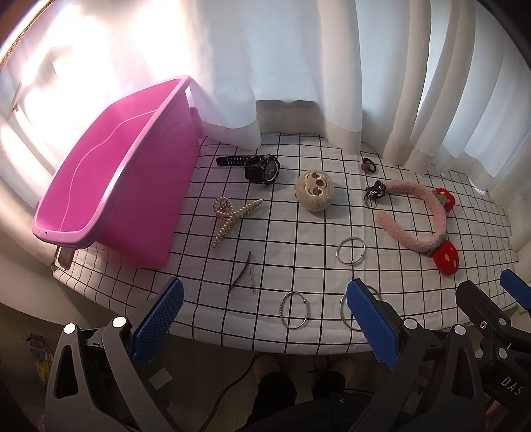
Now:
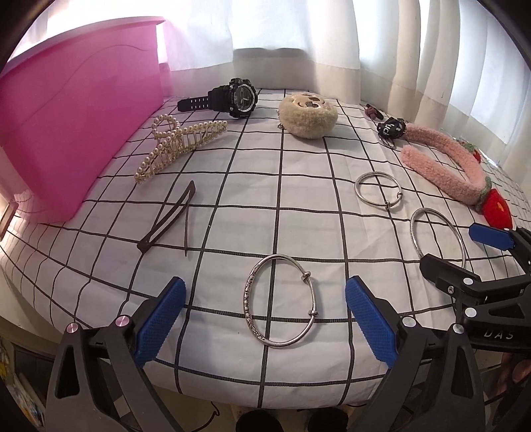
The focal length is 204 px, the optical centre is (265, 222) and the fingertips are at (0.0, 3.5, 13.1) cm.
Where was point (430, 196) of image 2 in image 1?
[388, 249]
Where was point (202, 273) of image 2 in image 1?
[261, 300]
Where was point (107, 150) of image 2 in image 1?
[175, 209]
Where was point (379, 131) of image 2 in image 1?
[366, 193]
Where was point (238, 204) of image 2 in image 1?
[274, 264]
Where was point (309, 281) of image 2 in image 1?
[306, 303]
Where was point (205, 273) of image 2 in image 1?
[263, 300]
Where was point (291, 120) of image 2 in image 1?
[303, 202]
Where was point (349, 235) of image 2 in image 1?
[326, 281]
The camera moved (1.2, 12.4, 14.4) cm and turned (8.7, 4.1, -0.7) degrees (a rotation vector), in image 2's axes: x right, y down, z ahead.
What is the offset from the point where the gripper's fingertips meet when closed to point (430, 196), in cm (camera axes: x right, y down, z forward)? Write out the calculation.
Match in image 1: (388, 249)
Lens distortion: too large to triangulate
Depth by eye: about 16.3 cm
Right of the camera: about 17.5 cm
Down from the camera: about -2.8 cm
Offset = (right, down, depth) - fingertips = (17.5, -2.8, 16.3) - (0.0, 3.5, 13.1) = (17.5, -6.3, 3.2) cm
Is that point where the fingertips would close? no
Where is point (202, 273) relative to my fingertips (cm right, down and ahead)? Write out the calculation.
Match in image 1: (261, 300)
Lens distortion: too large to triangulate
Depth by eye: about 12.0 cm
Right of the camera: about -3.9 cm
Down from the camera: about 3.2 cm
Offset = (right, down, depth) - fingertips = (-3.9, 3.2, 12.0) - (0.0, 3.5, 13.1) = (-3.9, -0.3, -1.1) cm
Is that point where the fingertips would close? maybe
